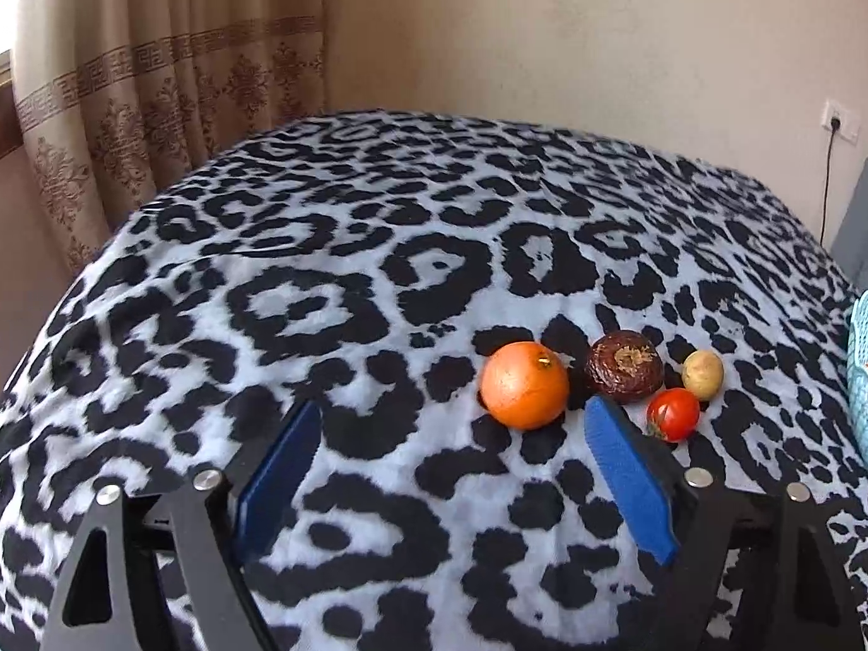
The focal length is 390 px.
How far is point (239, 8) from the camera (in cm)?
52.8
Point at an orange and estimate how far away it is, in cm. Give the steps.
Pixel: (525, 383)
Endpoints: (478, 386), (570, 386)
Apparent size = 570 − 478 = 92 px
Physical size ≈ 4.0 cm
Distance = focal length × physical size ÷ apparent size = 390 × 4.0 ÷ 92 = 17.0 cm
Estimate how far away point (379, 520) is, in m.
0.13
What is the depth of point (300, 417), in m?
0.09
